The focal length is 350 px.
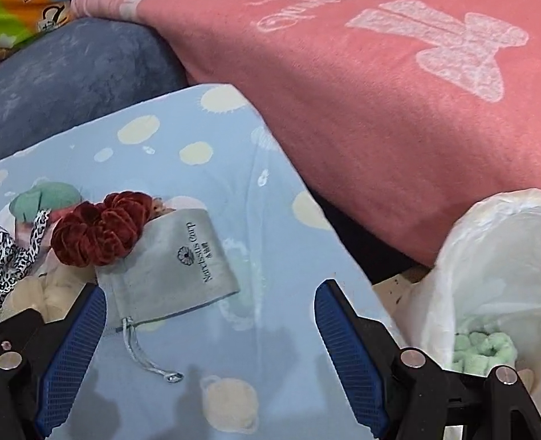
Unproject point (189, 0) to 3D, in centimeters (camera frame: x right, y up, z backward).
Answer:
(-12.8, 38.2, -51.9)

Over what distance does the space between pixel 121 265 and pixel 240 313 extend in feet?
0.298

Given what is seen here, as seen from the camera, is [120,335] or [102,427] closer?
[102,427]

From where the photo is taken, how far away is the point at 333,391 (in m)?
0.197

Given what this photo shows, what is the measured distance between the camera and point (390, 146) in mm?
368

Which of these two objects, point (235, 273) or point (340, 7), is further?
point (340, 7)

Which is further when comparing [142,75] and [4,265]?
[142,75]

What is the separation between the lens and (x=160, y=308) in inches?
9.00

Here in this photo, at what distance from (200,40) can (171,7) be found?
11.4 cm

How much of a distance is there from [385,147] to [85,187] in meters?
0.323

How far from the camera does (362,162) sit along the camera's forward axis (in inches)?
16.22

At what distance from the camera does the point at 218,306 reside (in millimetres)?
237

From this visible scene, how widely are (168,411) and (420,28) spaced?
19.21 inches

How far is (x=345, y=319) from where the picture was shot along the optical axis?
0.099m

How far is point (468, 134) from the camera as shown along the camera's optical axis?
0.290 meters

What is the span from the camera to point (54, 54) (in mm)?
619

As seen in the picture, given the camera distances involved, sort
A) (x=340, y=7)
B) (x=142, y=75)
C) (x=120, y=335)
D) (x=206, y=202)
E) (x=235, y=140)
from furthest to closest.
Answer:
(x=142, y=75)
(x=340, y=7)
(x=235, y=140)
(x=206, y=202)
(x=120, y=335)

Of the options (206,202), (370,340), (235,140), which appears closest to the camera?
(370,340)

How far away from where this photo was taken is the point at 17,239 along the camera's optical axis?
26.2 centimetres

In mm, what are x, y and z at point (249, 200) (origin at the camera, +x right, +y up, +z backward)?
(-17, 16, -295)

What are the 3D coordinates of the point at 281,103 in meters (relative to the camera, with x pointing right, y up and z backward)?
(0.018, 0.157, -0.464)

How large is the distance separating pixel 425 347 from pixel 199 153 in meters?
0.261

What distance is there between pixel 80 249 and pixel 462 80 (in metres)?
0.380
